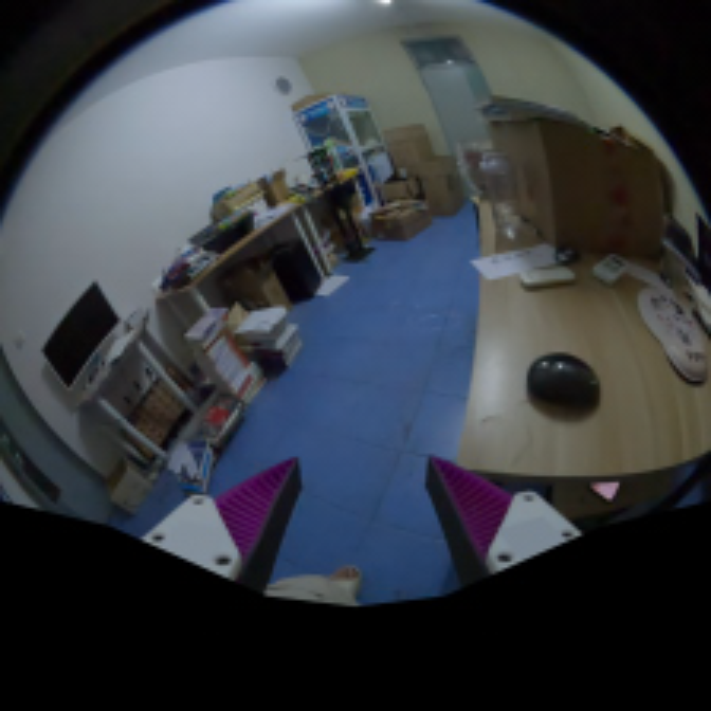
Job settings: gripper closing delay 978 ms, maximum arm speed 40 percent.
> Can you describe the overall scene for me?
This is a wide fisheye view of a cluttered room with a blue floor and pale walls. A wooden desk with a computer mouse and papers stands on the right, while tables, books and a dark screen line the left wall. Cardboard boxes and a shelving unit are at the back, and two gripper jaws with purple ribbed sides reach in from the bottom.
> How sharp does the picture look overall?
The picture is rather soft and blurry, with little fine detail.
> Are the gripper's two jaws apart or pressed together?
Apart, with the gripper open
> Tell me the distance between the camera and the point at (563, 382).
approximately 9.6 in
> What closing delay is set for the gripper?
The gripper closing delay is set to 978 ms.
